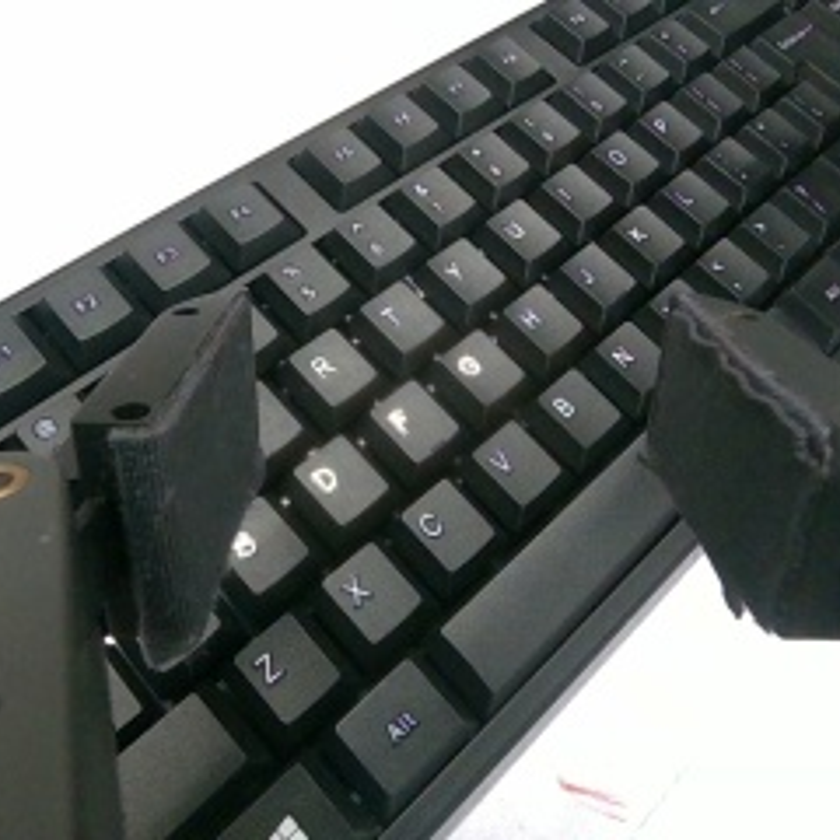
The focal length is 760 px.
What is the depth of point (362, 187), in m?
0.17
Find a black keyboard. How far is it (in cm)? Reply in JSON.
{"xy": [743, 148], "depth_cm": 19.4}
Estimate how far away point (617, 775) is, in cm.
14.1
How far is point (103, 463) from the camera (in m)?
0.08
